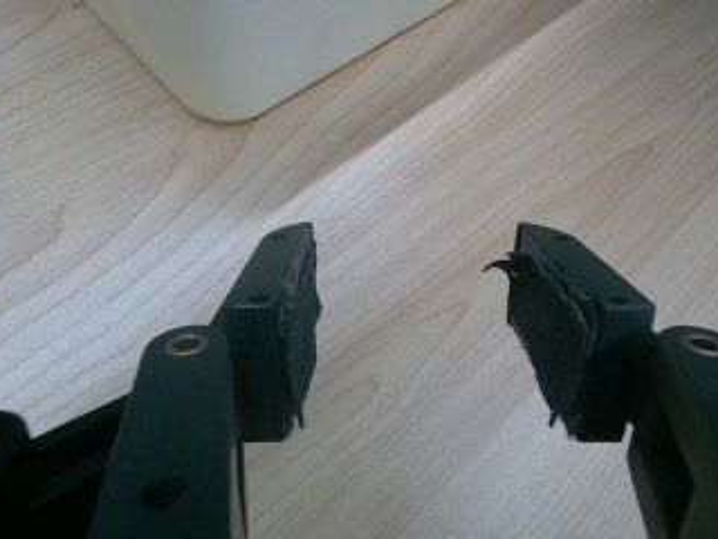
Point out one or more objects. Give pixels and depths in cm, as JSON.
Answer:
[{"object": "table", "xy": [39, 225], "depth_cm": 19.1}]

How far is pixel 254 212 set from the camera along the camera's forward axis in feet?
0.668

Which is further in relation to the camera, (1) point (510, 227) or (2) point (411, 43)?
(2) point (411, 43)

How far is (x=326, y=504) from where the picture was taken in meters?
0.163

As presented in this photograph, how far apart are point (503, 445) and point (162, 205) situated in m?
0.162

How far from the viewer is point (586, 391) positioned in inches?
3.11

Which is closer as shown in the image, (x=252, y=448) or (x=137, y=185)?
(x=252, y=448)

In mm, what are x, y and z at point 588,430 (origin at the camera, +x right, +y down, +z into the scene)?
(39, 27, 81)

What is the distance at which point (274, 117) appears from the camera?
0.224 metres

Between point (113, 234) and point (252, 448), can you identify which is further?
point (113, 234)

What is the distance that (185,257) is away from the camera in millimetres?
192

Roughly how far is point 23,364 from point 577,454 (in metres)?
0.200

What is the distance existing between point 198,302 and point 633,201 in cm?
20.4

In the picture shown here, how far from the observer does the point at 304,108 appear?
22.8cm

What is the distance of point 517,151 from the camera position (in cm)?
23.4

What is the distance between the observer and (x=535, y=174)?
23.0 cm

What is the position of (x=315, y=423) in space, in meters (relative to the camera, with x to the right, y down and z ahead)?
(-0.015, 0.054, 0.173)

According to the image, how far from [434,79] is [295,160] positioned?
0.088m
